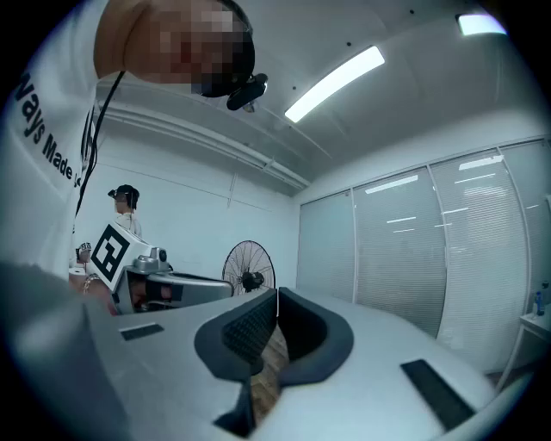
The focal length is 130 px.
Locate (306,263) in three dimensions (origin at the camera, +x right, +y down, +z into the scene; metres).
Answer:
(0.517, 0.754, 2.246)

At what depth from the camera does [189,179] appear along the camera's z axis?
1749 millimetres

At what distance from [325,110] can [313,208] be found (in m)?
1.700

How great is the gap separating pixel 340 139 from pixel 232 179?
2230 mm

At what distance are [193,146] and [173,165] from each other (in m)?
0.506

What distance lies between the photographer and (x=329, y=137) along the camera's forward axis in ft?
7.524

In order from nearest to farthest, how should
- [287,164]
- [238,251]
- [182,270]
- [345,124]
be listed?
[238,251], [182,270], [345,124], [287,164]

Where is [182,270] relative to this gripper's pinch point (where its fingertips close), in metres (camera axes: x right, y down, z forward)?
(-1.285, 0.611, 1.373)

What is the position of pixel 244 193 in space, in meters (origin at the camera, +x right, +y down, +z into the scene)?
(-0.586, -0.520, 2.294)

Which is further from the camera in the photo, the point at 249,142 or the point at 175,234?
the point at 249,142

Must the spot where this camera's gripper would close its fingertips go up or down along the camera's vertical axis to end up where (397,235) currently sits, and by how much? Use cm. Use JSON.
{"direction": "down", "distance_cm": 10.9}

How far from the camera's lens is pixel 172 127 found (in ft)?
4.132

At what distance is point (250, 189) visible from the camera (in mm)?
2379

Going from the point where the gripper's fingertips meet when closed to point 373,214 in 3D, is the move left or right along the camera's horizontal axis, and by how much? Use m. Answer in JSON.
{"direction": "right", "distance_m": 1.300}

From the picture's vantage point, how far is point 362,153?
1771mm

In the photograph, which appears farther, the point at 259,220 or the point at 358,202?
the point at 259,220

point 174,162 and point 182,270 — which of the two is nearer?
point 182,270

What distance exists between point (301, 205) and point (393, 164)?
1782 mm

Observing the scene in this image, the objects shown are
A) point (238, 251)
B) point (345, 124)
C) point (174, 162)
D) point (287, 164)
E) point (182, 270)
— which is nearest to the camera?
point (238, 251)

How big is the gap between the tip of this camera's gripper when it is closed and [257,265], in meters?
1.288

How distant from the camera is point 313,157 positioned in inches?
106.00

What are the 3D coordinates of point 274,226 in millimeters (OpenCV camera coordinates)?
(-58, 96, 2505)

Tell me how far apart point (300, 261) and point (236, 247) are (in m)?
1.489

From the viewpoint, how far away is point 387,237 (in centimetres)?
131.5

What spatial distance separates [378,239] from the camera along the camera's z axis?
4.620ft

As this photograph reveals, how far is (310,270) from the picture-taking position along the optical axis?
2143 mm

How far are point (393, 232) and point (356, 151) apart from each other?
1.475 m
